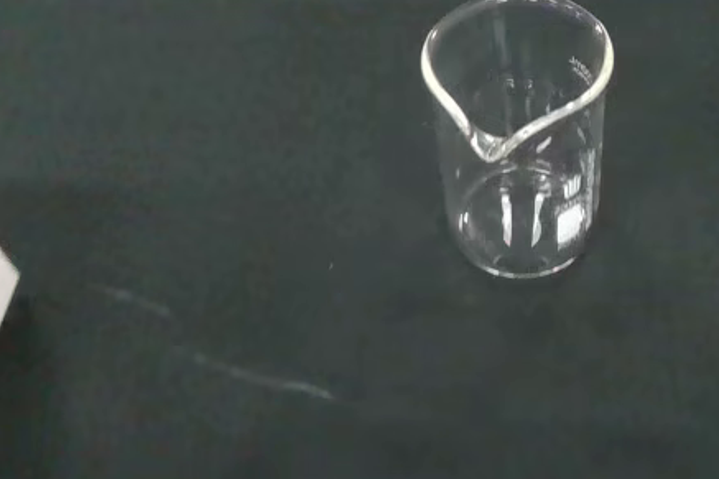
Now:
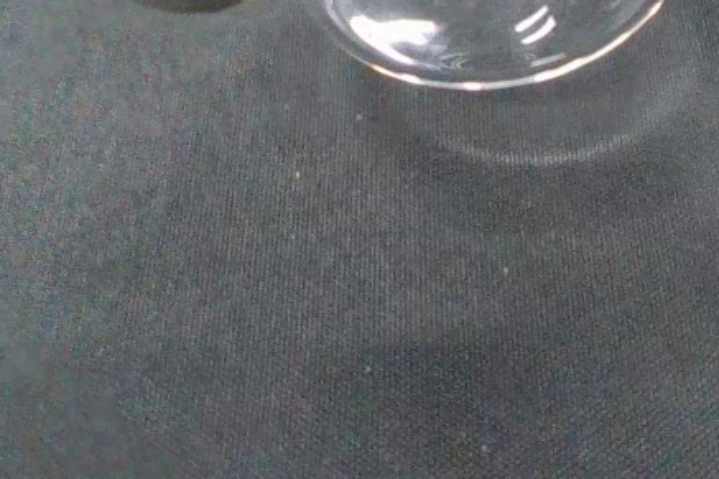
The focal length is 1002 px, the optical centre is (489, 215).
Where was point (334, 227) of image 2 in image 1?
[492, 315]
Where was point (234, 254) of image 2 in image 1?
[455, 324]
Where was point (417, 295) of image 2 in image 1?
[524, 342]
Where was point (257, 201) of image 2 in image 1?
[462, 303]
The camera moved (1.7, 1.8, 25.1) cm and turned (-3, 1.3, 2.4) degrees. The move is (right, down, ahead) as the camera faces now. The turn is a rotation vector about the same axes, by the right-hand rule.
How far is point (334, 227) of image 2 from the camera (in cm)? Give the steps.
Same point in image 1: (492, 315)
Lens distortion: small
With the camera's turn undone = (492, 315) rotated by (3, -1.3, -2.4) degrees = (472, 263)
Parallax in x = 472 - 334 = 138 px
Pixels from centre = 472 - 489 = -17 px
Depth = (focal length * move right - pixels from centre * move ahead) / parallax = (1002 * 1.7 - (-17) * 25.1) / 138 = (1703.4 - (-426.7)) / 138 = 2130.1 / 138 = 15.4 cm
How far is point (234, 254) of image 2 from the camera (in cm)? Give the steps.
Same point in image 1: (455, 324)
Lens distortion: small
With the camera's turn undone = (455, 324) rotated by (3, -1.3, -2.4) degrees = (436, 273)
Parallax in x = 436 - 234 = 202 px
Pixels from centre = 436 - 489 = -53 px
Depth = (focal length * move right - pixels from centre * move ahead) / parallax = (1002 * 1.7 - (-53) * 25.1) / 202 = (1703.4 - (-1330.3)) / 202 = 3033.7 / 202 = 15.0 cm
